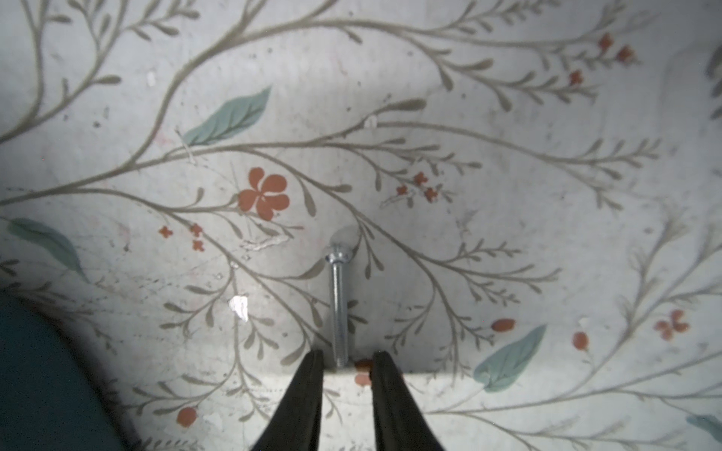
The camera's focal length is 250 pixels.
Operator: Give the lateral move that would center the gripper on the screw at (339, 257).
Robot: left by 0.5 centimeters
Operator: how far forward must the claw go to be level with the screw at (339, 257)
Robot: 0.9 centimeters
